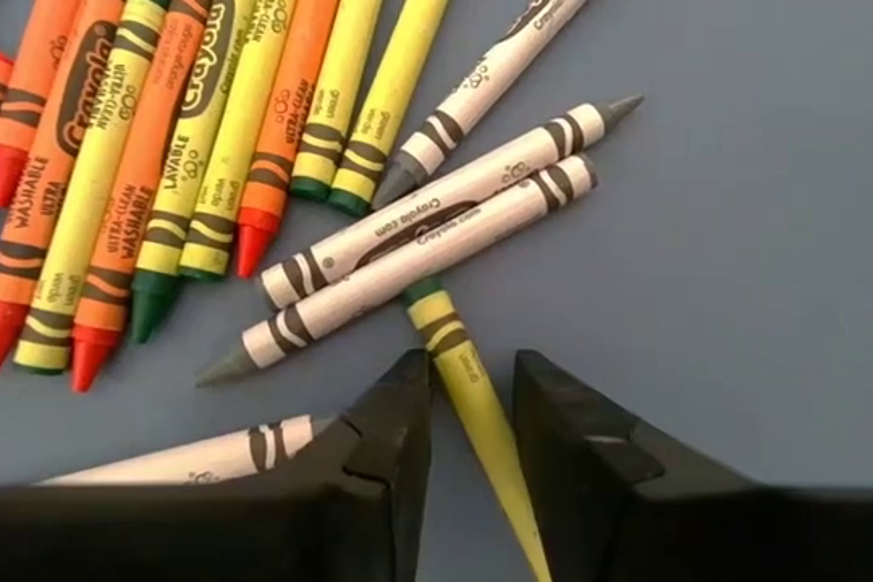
The end effector points straight at the yellow-green crayon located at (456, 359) after shifting 0.5 cm to the left and 0.5 cm up.
In camera coordinates, the yellow-green crayon has a depth of 10.5 cm.
